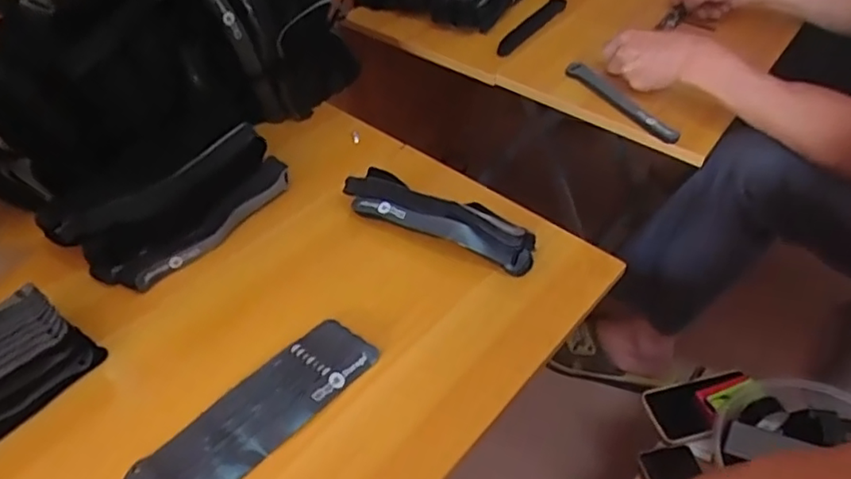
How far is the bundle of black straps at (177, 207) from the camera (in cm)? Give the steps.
Opposite edges: (44, 234), (266, 141)
Physical size ≈ 23.4 cm
Size in pixels = √((266 − 44)² + (234 − 141)²) = 241 px
Focal length ≈ 600 px
Depth = focal length × physical size ÷ size in pixels = 600 × 23.4 ÷ 241 = 58.3 cm
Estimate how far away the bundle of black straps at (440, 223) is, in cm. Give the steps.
Opposite edges: (345, 179), (534, 254)
Physical size ≈ 20.4 cm
Size in pixels = √((534 − 345)² + (254 − 179)²) = 203 px
Depth = focal length × physical size ÷ size in pixels = 600 × 20.4 ÷ 203 = 60.3 cm
